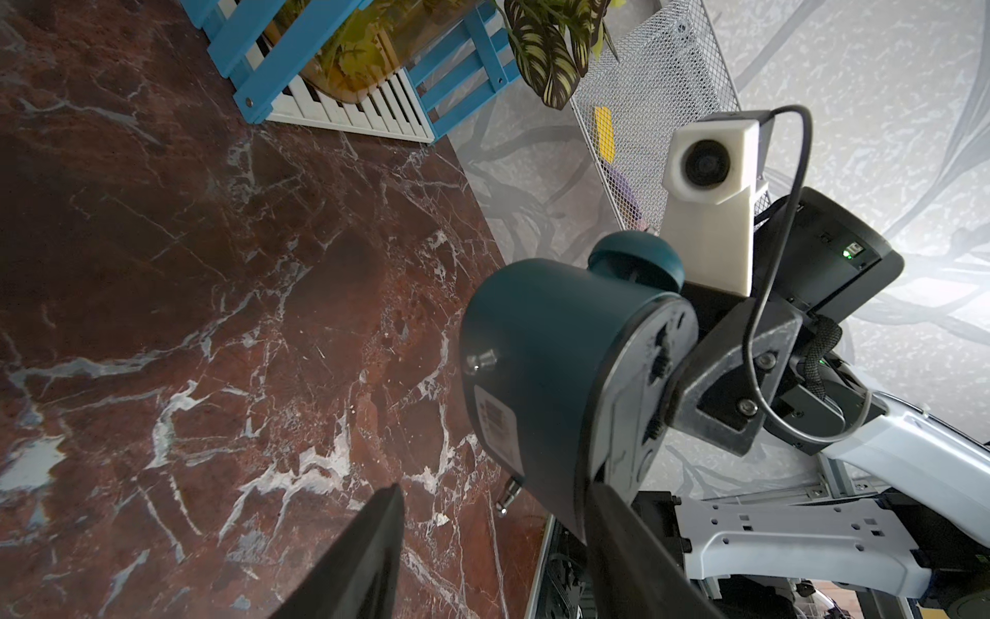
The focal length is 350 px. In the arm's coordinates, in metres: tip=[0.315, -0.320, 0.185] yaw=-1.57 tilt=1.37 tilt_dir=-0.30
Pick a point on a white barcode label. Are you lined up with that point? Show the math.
White barcode label: pixel (496, 418)
Going straight down, the gripper lands at: (200, 566)
Offset right in the image ≈ 0.004 m
Offset up in the image ≈ 0.025 m
Image right, in the arm's axes = (cos(yaw), sin(yaw)) = (cos(-1.57), sin(-1.57)) = (0.001, -1.000)
Image up, in the arm's axes = (-sin(yaw), cos(yaw)) = (1.000, 0.001)
Move = offset right · image right + offset up · image up = 0.004 · (0.001, -1.000) + 0.025 · (1.000, 0.001) = (0.025, -0.004) m
New position = tip + move = (0.315, -0.320) + (0.025, -0.004) = (0.340, -0.324) m
Length of the move = √(0.025² + (-0.004)²) = 0.025 m
Lined up (within 0.02 m)? 0.025 ≥ 0.02, so no
